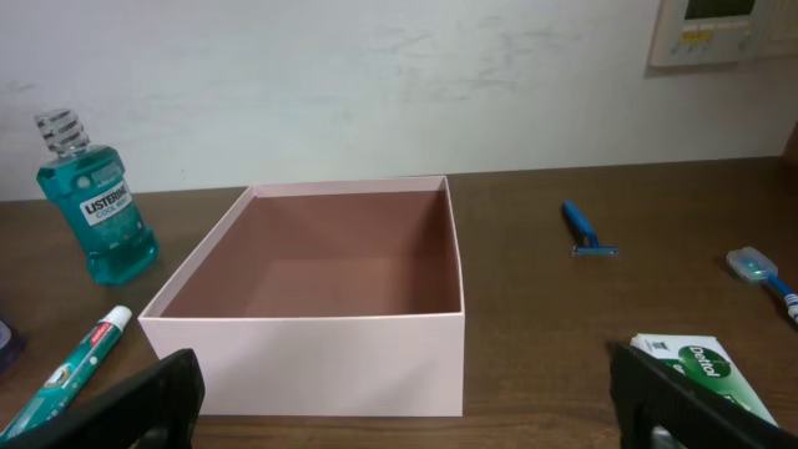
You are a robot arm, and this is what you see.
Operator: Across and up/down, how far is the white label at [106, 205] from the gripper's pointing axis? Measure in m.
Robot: 0.291 m to the left, 0.079 m down.
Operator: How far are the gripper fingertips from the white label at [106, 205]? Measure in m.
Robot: Around 0.425 m.
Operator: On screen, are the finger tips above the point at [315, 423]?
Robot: Yes.
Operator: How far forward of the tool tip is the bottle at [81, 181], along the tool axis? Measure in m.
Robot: Around 0.290 m.
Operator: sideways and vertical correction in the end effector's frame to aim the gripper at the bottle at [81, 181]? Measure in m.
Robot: 0.301 m to the left, 0.051 m down.
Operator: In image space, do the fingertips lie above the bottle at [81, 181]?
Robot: No.
